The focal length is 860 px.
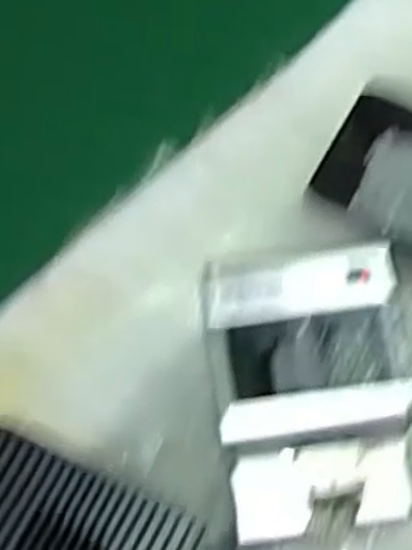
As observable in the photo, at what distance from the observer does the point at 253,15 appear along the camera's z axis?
1.202 m

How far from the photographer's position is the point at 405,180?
2.396 ft

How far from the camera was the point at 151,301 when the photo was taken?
701 mm

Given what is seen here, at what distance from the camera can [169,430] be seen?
2.304 feet

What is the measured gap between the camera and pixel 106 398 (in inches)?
26.78

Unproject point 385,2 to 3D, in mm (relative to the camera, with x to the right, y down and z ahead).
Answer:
(163, -246, 785)

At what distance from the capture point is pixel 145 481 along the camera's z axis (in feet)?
2.280

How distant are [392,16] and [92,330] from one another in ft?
1.276

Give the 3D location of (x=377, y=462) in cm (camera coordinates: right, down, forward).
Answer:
(11.8, 12.9, 57.4)

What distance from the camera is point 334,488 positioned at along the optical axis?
57.4 cm

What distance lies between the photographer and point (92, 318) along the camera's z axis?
687 millimetres

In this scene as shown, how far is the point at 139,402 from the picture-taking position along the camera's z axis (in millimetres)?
692

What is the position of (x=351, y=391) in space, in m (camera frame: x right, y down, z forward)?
(0.095, 0.076, 0.551)
